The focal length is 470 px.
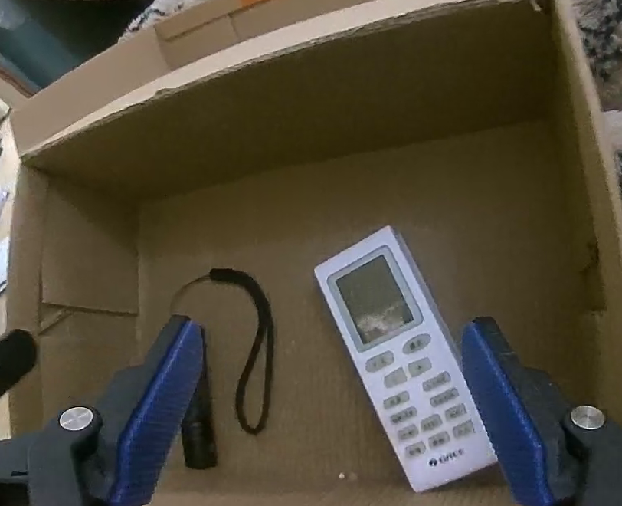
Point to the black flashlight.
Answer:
(199,440)

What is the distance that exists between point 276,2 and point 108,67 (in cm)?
13.5

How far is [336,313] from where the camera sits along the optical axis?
224 millimetres

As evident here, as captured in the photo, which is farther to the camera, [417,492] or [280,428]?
[280,428]

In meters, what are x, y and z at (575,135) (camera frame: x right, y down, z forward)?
(0.096, -0.041, 0.148)

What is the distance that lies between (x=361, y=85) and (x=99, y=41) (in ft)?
1.831

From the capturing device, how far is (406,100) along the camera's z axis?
19.2 centimetres

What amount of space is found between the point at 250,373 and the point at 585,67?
8.93 inches

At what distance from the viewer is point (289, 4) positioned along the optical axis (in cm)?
31.2

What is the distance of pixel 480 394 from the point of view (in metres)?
0.100

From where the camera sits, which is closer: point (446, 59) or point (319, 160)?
point (446, 59)

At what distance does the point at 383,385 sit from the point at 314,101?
5.09 inches

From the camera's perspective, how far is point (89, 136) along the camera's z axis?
211 mm

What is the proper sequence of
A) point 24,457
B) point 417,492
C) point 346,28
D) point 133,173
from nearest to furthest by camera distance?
point 24,457
point 346,28
point 417,492
point 133,173

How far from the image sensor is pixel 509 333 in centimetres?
20.3

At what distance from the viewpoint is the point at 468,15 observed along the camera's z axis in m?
0.133

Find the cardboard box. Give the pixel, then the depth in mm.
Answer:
(600,210), 119 mm

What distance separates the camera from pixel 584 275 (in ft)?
0.596

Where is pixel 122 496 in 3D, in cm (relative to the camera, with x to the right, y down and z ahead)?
(-3.1, 4.1, 6.7)
